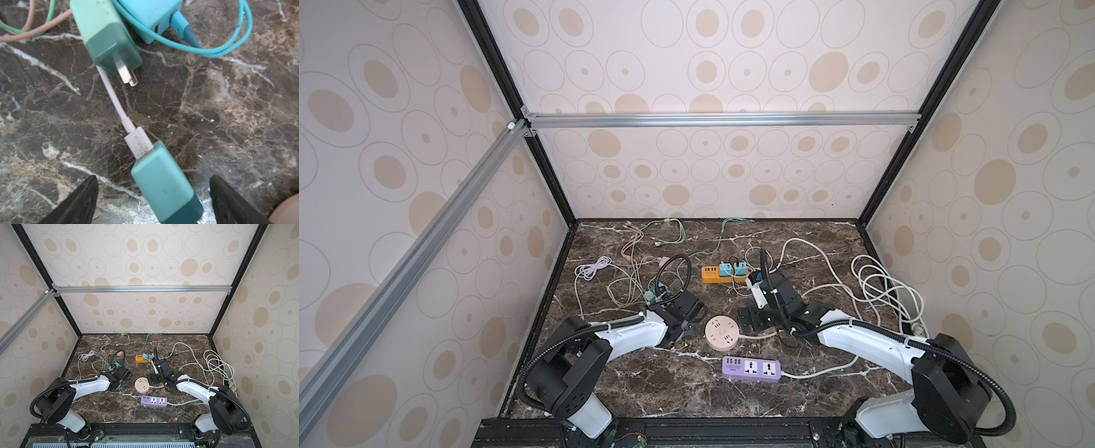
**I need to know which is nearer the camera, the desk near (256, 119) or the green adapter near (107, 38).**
green adapter

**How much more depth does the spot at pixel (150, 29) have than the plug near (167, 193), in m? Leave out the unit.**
0.02

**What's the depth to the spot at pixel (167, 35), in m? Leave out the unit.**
0.12

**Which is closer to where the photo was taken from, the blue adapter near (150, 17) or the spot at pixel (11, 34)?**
blue adapter near (150, 17)

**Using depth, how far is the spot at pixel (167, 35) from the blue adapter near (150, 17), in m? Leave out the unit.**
0.03

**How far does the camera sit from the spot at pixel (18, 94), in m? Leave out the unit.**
0.12

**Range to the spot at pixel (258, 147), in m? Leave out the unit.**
0.11

